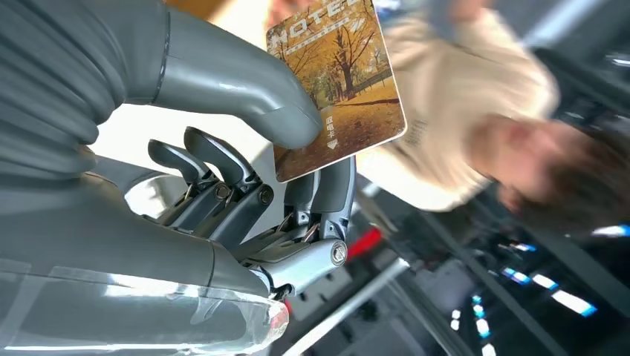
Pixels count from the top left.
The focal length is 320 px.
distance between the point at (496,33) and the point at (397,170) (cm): 39.5
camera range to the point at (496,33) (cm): 73.5
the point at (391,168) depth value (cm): 74.5
